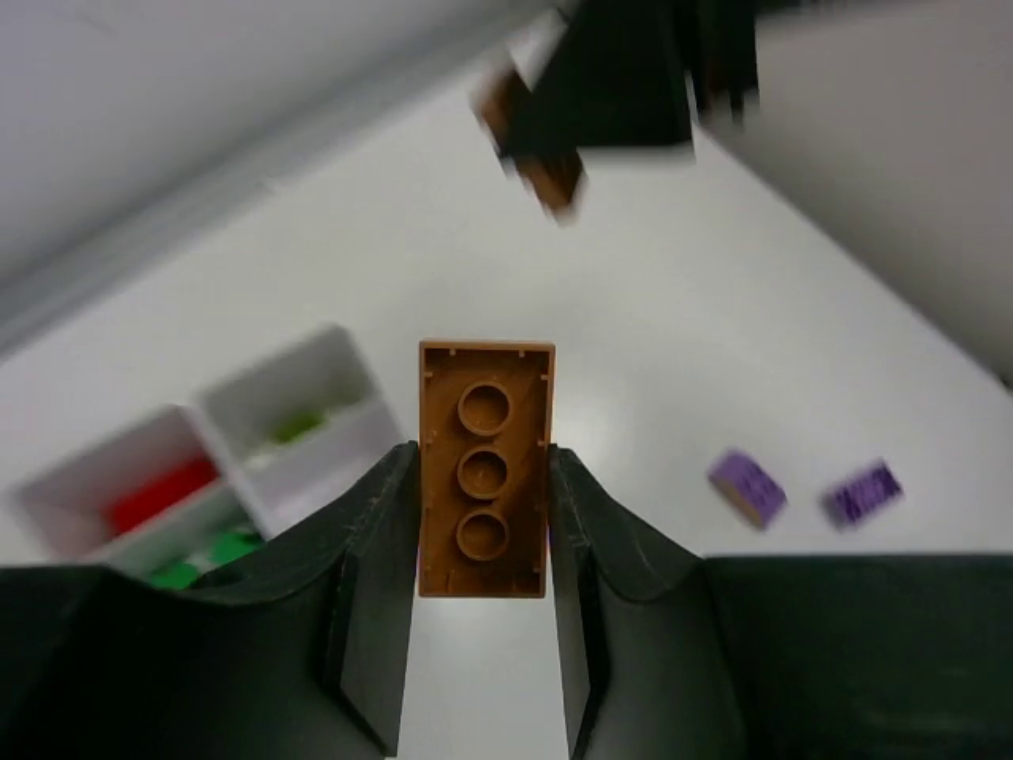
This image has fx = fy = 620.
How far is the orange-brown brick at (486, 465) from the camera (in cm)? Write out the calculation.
Actual span: about 5.9 cm
Opposite edges: (486, 342), (486, 596)
Span in pixels = 596 - 342 = 254 px
Distance = focal length * actual span / span in pixels = 620 * 5.9 / 254 = 14.4 cm
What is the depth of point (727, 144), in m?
0.701
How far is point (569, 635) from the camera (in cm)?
9.5
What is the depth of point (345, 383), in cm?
44.4
